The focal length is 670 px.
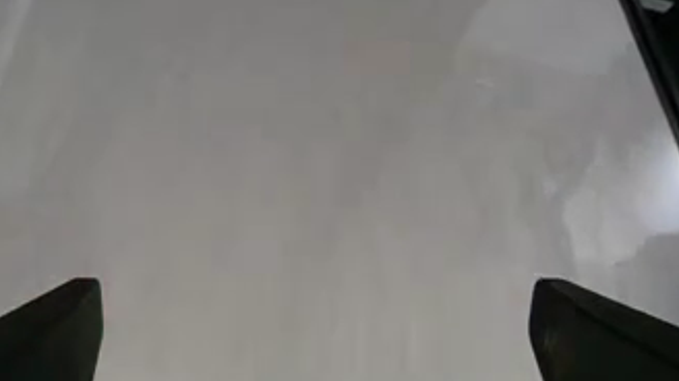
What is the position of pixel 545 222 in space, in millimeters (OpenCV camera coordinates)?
(94, 15, 325)

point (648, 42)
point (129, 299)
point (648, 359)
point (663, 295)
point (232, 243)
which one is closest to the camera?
point (648, 359)

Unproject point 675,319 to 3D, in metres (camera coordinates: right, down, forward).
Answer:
(0.146, 0.057, 0.316)

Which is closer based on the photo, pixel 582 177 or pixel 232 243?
pixel 232 243

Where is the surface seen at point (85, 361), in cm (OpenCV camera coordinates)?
(-3.7, 2.5, 9.4)

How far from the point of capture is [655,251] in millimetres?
336

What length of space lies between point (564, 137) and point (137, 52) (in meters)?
0.22

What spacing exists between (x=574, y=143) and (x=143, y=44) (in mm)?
224

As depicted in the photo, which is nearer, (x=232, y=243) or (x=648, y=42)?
(x=232, y=243)

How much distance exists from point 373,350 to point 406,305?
1.03 inches

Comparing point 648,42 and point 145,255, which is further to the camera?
point 648,42

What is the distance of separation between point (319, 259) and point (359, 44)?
13.7cm

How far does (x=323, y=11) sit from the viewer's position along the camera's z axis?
0.36m

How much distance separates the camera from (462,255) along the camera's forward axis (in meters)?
0.30

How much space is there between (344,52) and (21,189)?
178 mm

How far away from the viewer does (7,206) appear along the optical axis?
23.9 cm

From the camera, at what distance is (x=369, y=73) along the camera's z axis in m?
0.35

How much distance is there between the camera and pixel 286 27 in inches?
13.73

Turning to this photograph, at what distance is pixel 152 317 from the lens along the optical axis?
0.768 feet

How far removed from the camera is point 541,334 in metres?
0.11

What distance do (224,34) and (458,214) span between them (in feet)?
0.47

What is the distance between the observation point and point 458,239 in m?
0.30

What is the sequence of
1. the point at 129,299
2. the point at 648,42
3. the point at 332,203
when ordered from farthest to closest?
1. the point at 648,42
2. the point at 332,203
3. the point at 129,299
